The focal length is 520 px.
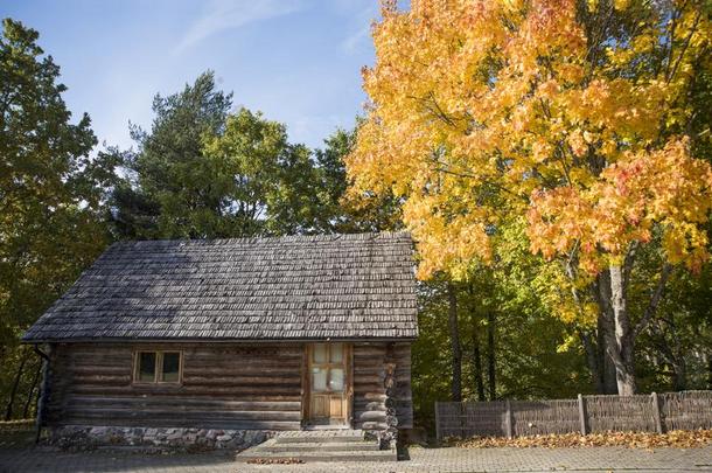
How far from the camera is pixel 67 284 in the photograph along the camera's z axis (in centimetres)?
2623

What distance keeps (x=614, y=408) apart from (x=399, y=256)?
785cm

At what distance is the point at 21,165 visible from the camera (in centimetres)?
2219

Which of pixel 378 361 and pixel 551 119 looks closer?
pixel 551 119

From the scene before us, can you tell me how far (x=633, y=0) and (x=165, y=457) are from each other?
1736 centimetres

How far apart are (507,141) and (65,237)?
21.5m

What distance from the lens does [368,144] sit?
55.7 ft

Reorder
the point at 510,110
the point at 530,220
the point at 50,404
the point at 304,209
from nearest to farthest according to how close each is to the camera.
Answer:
the point at 530,220 < the point at 510,110 < the point at 50,404 < the point at 304,209

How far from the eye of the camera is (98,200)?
87.5ft

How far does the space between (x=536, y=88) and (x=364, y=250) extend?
27.2ft

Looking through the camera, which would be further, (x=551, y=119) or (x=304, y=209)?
(x=304, y=209)

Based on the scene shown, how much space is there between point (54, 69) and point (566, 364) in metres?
28.7

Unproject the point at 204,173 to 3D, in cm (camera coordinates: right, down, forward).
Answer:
(-902, -376, 3083)

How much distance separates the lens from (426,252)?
562 inches

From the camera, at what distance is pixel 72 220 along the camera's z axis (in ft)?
81.8

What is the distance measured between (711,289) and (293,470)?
16901 mm

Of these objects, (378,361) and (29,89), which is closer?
(378,361)

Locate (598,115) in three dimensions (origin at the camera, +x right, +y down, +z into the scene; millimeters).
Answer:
(5188, -2600, 11070)

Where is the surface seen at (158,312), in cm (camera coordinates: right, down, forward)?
(-635, 244, 1659)

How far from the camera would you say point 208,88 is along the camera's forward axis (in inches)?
1515

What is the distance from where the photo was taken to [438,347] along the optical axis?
26.0m

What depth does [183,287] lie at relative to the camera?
17.7 m

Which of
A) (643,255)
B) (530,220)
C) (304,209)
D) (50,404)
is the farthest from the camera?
(304,209)
